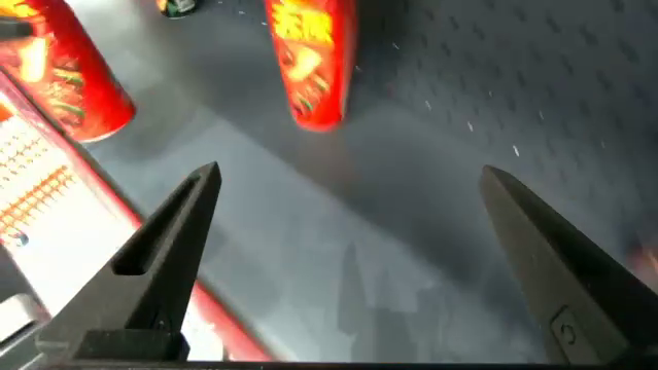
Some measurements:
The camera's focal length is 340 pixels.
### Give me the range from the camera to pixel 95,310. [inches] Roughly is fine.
The camera is 3 inches from pixel 95,310.

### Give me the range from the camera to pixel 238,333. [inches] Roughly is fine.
The camera is 11 inches from pixel 238,333.

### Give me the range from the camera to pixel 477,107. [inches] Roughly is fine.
The camera is 15 inches from pixel 477,107.

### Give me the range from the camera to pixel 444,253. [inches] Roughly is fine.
The camera is 13 inches from pixel 444,253.

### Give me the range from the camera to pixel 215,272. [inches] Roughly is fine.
The camera is 12 inches from pixel 215,272.

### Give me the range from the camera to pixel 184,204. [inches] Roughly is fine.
The camera is 4 inches from pixel 184,204.

